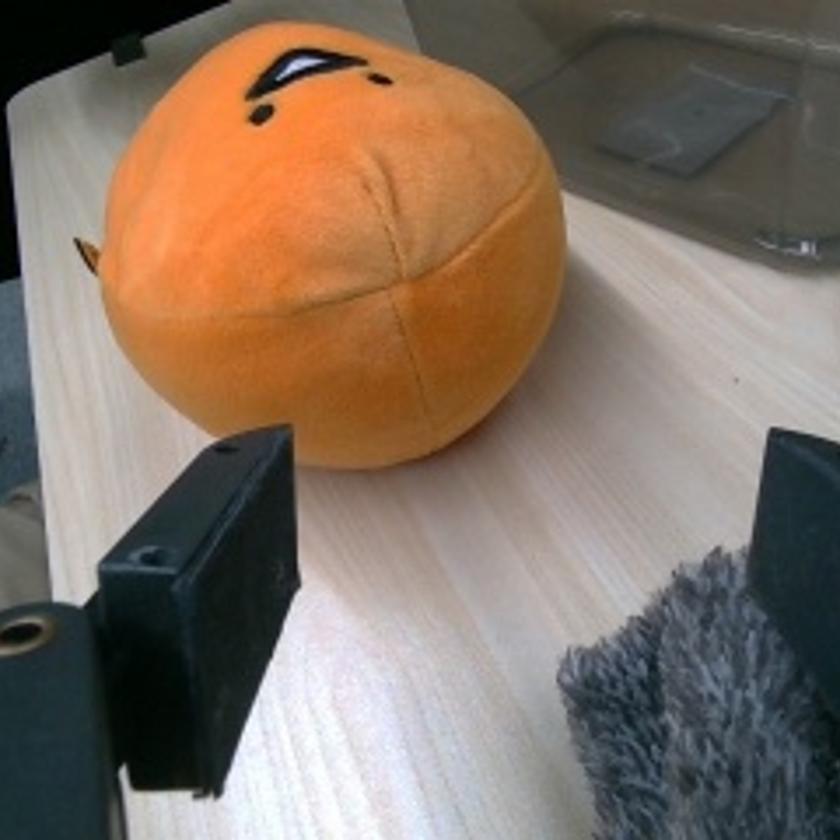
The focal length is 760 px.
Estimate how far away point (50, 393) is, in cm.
28.7
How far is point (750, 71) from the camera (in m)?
0.20
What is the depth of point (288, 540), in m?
0.10
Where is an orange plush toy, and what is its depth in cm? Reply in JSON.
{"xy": [330, 236], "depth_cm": 15.0}
